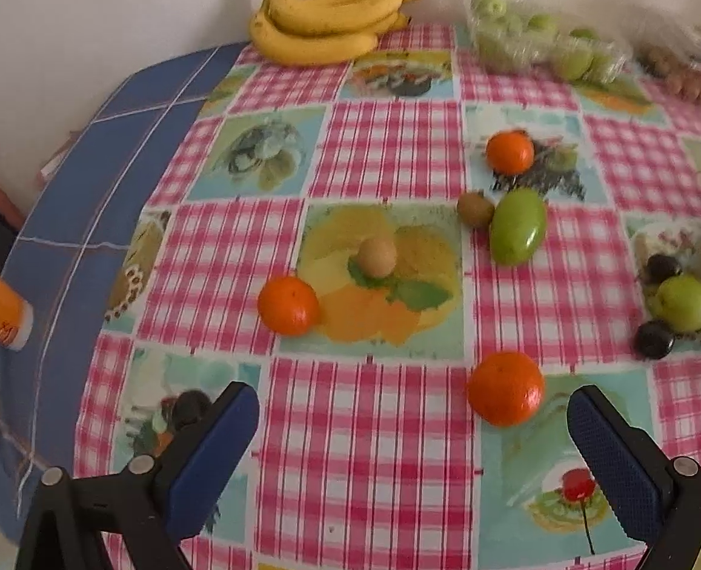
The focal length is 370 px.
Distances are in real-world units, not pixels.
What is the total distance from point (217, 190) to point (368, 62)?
230 mm

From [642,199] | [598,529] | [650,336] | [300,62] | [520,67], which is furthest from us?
[300,62]

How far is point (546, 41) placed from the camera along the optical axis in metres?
0.272

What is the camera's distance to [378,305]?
0.763ft

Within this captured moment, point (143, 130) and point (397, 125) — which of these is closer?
point (397, 125)

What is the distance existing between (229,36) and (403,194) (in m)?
0.443

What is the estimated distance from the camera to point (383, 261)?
0.228 m

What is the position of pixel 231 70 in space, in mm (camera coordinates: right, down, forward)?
(-171, -282, 424)

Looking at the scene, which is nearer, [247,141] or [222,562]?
[222,562]

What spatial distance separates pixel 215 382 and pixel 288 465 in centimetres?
7.2

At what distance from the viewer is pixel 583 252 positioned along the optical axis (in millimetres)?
223

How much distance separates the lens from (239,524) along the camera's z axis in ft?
0.595

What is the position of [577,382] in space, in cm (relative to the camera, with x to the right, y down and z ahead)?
(13.2, 6.0, 18.5)

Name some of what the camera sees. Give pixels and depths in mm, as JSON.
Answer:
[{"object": "green mango", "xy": [517, 227], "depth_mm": 207}, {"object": "small tan fruit", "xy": [376, 256], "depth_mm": 228}, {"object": "kiwi", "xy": [475, 208], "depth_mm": 231}]

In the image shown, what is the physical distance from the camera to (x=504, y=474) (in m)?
0.171

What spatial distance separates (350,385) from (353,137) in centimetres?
21.2

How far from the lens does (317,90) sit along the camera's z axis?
1.155 ft

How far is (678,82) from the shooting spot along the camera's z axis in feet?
0.917
